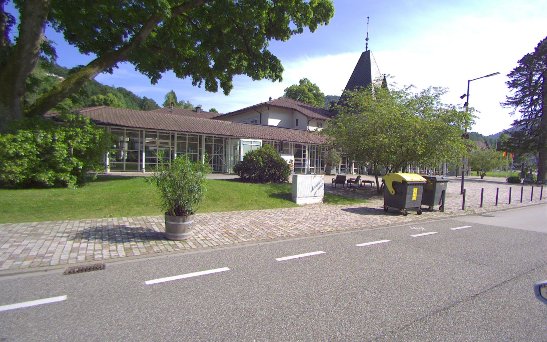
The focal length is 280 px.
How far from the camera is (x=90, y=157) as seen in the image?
34.3 feet

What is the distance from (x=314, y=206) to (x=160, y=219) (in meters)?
5.37

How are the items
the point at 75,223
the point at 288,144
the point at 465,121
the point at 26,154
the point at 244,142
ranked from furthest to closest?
the point at 288,144, the point at 244,142, the point at 465,121, the point at 26,154, the point at 75,223

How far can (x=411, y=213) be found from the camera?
10.2 metres

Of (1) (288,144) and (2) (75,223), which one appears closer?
(2) (75,223)

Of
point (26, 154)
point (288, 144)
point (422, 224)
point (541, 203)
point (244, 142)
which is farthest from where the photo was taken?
point (288, 144)

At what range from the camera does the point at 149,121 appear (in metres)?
21.9

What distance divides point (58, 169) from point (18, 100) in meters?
2.88

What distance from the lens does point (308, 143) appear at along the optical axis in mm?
31089

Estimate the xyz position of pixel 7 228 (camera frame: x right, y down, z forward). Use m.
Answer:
(-5.37, 1.08, 5.61)

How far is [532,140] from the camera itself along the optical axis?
1388 inches

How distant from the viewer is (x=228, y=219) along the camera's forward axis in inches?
297

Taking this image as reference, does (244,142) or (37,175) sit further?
(244,142)

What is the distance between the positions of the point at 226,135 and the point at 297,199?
17.0 metres

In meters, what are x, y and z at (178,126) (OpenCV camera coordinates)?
(-7.85, -3.64, 22.59)

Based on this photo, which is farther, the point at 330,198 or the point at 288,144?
the point at 288,144

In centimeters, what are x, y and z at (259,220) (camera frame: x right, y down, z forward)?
(-45, 127, 778)

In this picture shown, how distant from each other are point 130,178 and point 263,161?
19.9 feet

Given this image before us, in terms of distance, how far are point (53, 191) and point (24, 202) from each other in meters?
0.99

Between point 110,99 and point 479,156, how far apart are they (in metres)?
74.2

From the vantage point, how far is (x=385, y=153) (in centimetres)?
1370

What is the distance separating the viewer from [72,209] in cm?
744

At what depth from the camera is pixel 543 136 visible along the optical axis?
111ft
